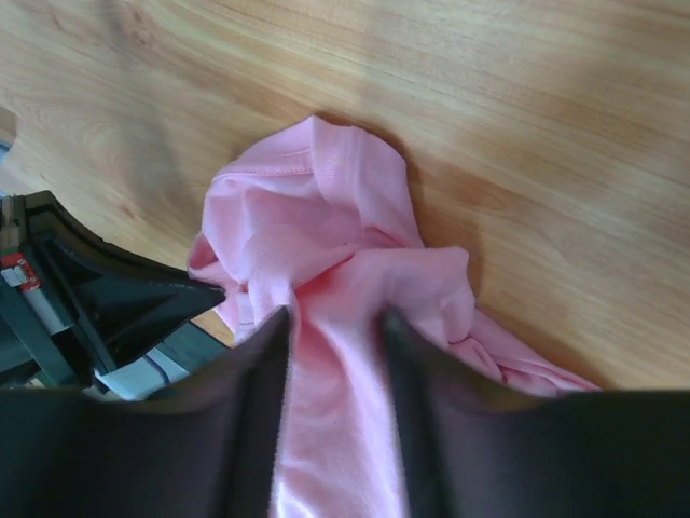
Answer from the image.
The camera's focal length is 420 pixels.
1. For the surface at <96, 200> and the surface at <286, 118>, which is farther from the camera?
The surface at <96, 200>.
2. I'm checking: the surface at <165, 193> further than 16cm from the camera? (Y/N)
Y.
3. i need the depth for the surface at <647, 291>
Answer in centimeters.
14.5cm.
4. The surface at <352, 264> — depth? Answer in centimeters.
14.3cm.
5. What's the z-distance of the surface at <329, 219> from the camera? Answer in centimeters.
17.3cm.
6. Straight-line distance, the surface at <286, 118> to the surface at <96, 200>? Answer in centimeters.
25.9cm.
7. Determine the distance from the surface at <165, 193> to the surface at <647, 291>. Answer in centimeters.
27.7cm.
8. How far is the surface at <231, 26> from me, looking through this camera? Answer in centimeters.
17.4cm.
